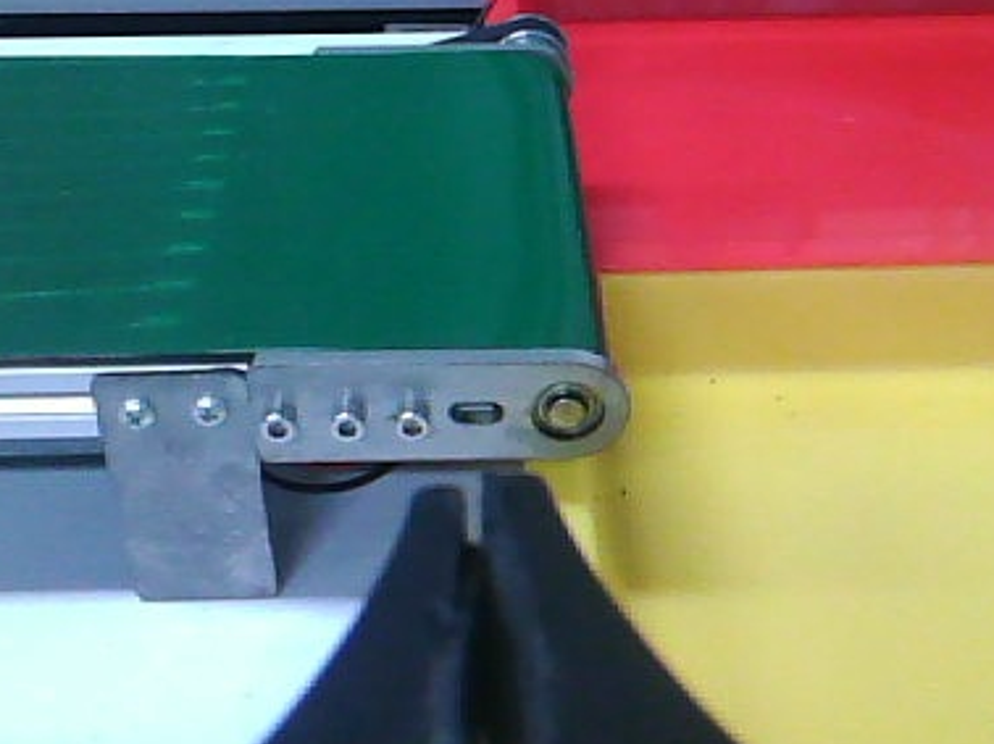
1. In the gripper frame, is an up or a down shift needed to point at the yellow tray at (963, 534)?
Down
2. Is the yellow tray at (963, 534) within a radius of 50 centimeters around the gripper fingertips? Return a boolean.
True
